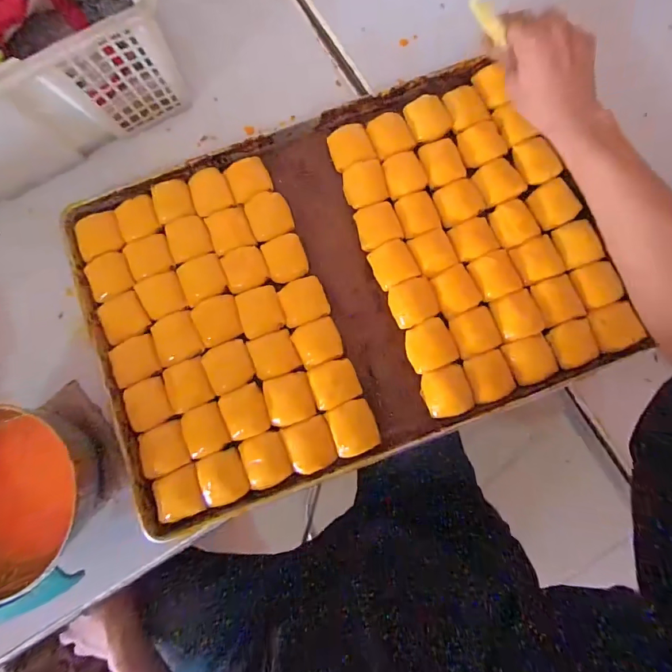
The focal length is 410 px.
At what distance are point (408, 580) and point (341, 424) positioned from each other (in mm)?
239

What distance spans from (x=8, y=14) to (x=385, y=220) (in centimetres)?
53.7

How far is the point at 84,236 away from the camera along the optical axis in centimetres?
48.6

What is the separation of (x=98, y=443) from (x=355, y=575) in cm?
36.3

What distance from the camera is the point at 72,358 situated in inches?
19.45

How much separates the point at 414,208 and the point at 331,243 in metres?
0.108

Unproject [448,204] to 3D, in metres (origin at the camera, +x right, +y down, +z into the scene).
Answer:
(0.135, -0.159, 0.475)

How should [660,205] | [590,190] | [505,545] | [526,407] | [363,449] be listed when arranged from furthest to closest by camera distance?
[526,407] > [505,545] > [363,449] > [590,190] > [660,205]

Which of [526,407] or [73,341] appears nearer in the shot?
[73,341]

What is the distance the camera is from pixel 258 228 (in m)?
0.483

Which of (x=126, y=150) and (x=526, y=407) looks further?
(x=526, y=407)

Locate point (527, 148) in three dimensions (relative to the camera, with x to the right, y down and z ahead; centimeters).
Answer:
(23.0, -22.6, 46.6)

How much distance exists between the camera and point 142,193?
1.602ft

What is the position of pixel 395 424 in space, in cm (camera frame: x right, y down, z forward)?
(6.7, 9.6, 47.1)

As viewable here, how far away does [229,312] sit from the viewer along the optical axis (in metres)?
0.479

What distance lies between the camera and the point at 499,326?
465 millimetres

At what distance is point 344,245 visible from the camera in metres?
0.490

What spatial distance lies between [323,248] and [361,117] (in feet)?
0.556

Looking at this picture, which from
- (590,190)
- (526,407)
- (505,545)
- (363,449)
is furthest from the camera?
(526,407)

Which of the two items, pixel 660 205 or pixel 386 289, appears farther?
pixel 386 289

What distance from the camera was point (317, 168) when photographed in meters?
0.491

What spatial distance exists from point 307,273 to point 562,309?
296mm

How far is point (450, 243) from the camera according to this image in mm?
470
